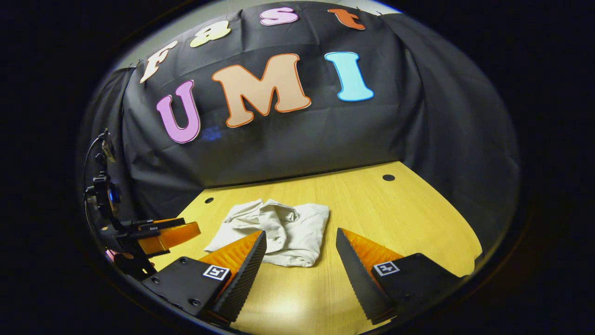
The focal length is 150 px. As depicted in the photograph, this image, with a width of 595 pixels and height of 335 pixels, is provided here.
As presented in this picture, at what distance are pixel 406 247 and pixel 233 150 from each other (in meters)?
0.742

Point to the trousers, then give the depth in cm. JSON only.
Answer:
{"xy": [283, 231], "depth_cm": 35.4}

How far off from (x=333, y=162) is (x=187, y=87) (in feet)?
2.559

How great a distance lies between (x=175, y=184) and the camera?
26.23 inches

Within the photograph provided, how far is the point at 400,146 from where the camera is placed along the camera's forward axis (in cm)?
60.1

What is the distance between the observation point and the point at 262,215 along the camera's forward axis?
365 mm

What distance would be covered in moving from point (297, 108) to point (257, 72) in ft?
0.776

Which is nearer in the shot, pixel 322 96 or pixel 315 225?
pixel 315 225

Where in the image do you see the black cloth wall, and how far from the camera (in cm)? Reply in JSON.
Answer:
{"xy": [288, 139], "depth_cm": 59.5}

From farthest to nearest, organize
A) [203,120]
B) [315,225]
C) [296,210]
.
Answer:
[203,120] → [296,210] → [315,225]

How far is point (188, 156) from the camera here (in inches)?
23.79

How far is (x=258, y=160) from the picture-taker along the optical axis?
25.54 inches

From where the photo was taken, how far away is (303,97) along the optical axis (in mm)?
506

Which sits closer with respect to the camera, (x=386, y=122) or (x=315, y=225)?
(x=315, y=225)

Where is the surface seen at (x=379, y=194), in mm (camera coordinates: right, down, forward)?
(294, 95, 480)

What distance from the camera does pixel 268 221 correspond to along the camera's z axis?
0.358 m

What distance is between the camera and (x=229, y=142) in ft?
1.944

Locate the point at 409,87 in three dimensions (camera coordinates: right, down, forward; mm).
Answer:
(536, -458, 455)

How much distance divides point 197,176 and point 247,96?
534mm
